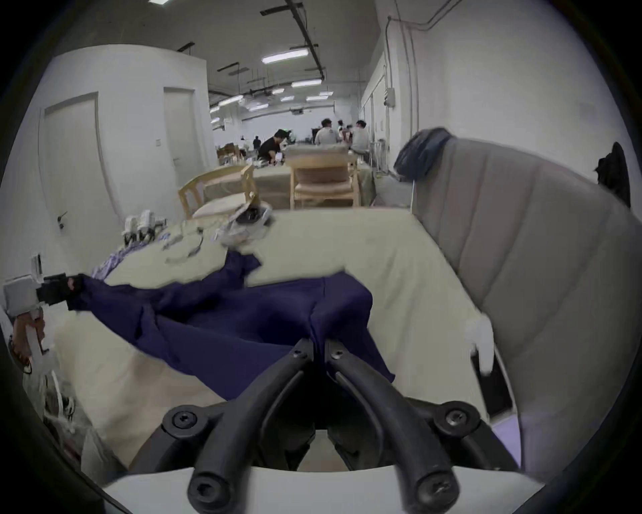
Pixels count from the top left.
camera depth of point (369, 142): 421.6 cm
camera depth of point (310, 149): 115.8 cm
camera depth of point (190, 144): 254.7 cm
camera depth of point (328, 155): 117.9 cm
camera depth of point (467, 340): 28.7 cm
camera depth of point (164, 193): 210.6 cm
